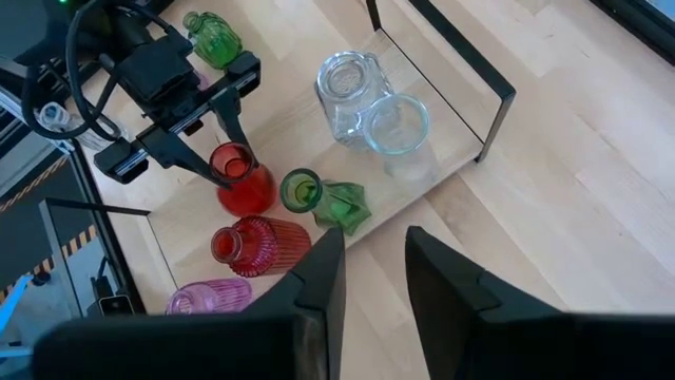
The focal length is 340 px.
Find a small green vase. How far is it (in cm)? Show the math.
Pixel: (216, 38)
Edge pixels: (194, 51), (226, 22)
Span in pixels = √((226 - 194)² + (51 - 22)²) = 43 px
True span ≈ 6.4 cm
Distance from the camera = focal length × true span / span in pixels = 340 × 6.4 / 43 = 50.6 cm
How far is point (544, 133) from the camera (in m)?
0.383
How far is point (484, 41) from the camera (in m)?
0.422
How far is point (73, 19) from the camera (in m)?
0.253
